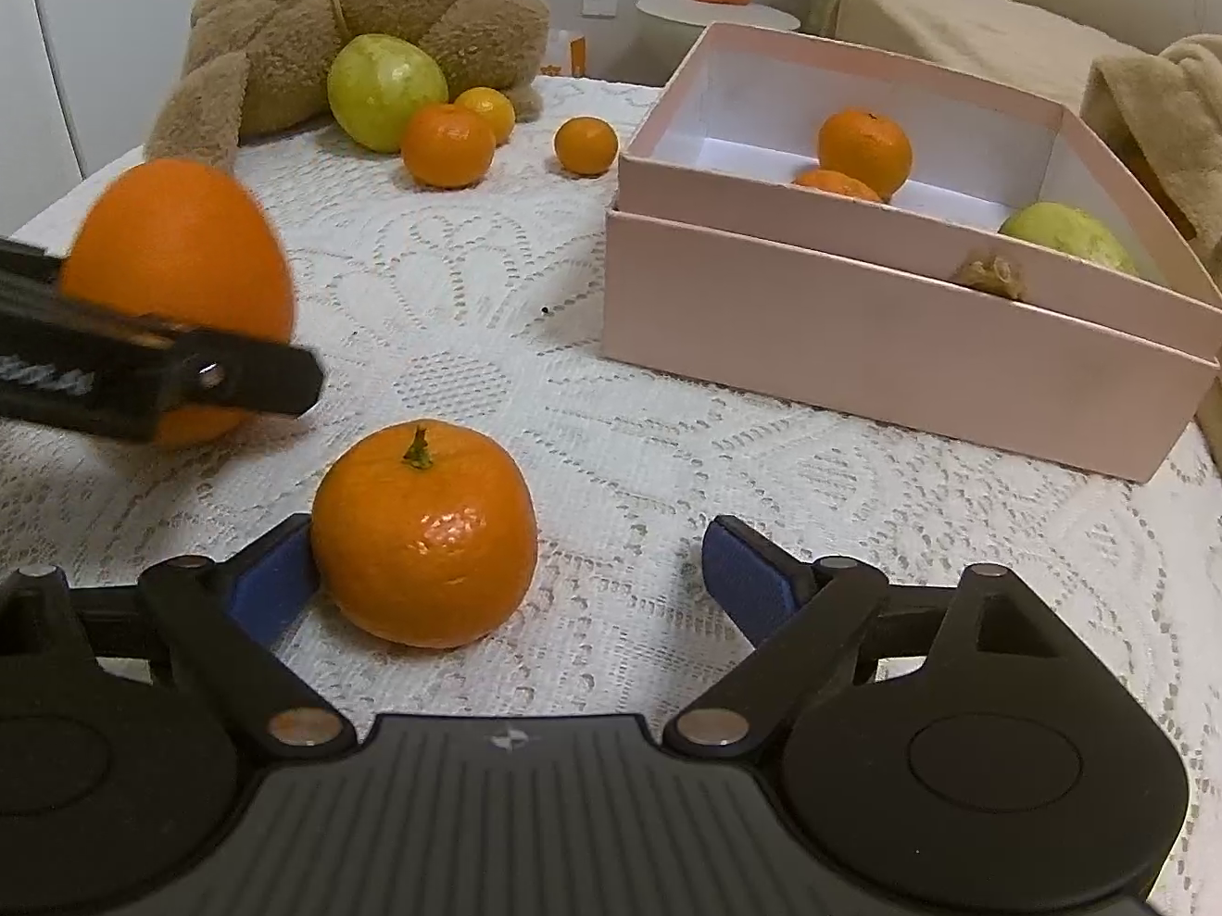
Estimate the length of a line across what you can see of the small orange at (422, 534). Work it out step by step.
Real size ≈ 4.4 cm
Endpoints: (310, 534), (536, 534)
Apparent size = 536 - 310 = 226 px
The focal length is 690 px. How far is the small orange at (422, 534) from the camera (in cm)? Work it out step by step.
Distance = focal length * real size / apparent size = 690 * 4.4 / 226 = 13.4 cm
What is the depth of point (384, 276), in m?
0.254
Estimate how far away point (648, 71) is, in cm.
156.7
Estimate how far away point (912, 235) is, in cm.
15.2
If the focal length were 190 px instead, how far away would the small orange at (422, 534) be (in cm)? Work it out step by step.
Distance = focal length * real size / apparent size = 190 * 4.4 / 226 = 3.7 cm
